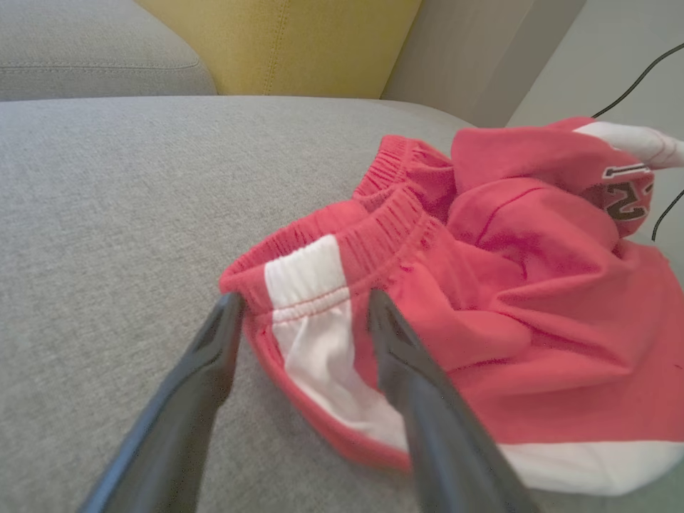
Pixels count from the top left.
i need the depth for the point at (522, 463)
Reply in plain English.
=> Measured from the camera, the point at (522, 463) is 0.116 m away.
Which sits further from the lens, the point at (25, 369) or the point at (581, 443)? Reply in plain English.
=> When the point at (581, 443) and the point at (25, 369) are compared by camera distance, the farther is the point at (581, 443).
Is the point at (349, 479) farther from the camera than the point at (596, 429), or is it the other way around? Reply in plain English.
=> When the point at (349, 479) and the point at (596, 429) are compared by camera distance, the farther is the point at (596, 429).
Please report the distance between the lens and the waistband located at (394, 217). Reply in plain English.
=> The depth of the waistband located at (394, 217) is 0.129 m.
What is the distance between the camera and the point at (32, 348)? Reply in plain English.
=> Measured from the camera, the point at (32, 348) is 0.089 m away.
Need depth of the point at (26, 61) from the camera. Reply in plain English.
=> In this image, the depth of the point at (26, 61) is roughly 0.305 m.
